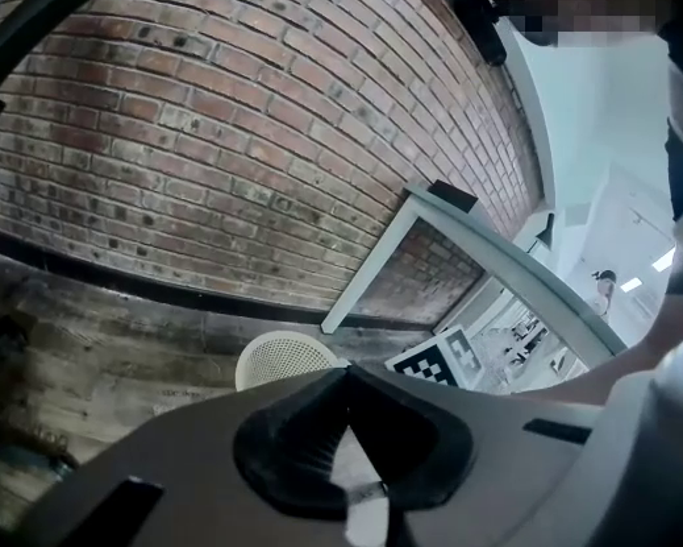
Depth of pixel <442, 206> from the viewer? 52.4 cm
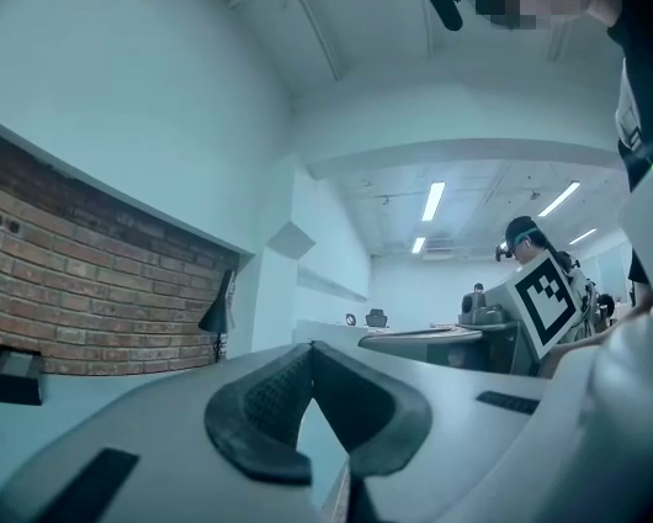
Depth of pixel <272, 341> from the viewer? 108.6 cm
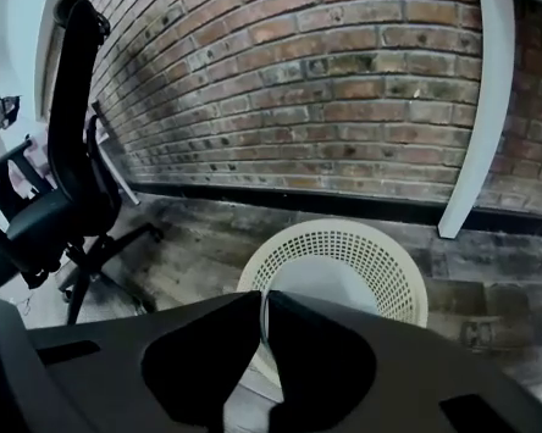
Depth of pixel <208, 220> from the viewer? 82.7 cm
